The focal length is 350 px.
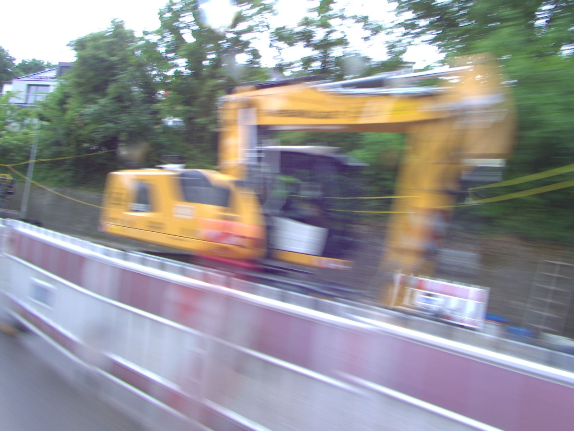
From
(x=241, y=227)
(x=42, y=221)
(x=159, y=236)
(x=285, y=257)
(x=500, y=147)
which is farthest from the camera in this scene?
(x=42, y=221)

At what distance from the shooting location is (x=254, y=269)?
5.29 metres

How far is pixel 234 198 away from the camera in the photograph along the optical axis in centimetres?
435

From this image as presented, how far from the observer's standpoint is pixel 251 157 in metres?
5.74

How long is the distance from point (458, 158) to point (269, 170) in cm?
296

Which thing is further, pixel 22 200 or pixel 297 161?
pixel 22 200

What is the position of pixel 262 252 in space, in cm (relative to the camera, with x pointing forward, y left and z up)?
(562, 39, -56)

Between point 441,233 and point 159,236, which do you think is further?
point 159,236

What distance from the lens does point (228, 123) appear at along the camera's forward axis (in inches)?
241

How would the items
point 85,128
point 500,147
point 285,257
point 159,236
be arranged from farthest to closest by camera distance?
point 85,128
point 285,257
point 159,236
point 500,147

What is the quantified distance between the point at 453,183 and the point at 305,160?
3364 millimetres

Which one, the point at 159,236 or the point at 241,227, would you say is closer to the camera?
the point at 241,227

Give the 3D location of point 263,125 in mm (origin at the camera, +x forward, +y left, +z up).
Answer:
(5231, 334, 1253)

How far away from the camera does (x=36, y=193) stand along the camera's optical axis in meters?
17.8

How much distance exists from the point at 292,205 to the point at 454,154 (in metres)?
3.36

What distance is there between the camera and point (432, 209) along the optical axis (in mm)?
3807

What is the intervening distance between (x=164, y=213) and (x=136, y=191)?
90cm

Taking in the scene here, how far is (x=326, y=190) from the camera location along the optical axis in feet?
17.7

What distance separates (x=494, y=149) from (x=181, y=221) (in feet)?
12.8

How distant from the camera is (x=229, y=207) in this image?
14.6ft

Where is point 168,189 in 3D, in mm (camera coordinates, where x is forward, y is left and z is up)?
(5327, 1740, 367)

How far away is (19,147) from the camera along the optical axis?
18529mm

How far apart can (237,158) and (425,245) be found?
3.29 meters
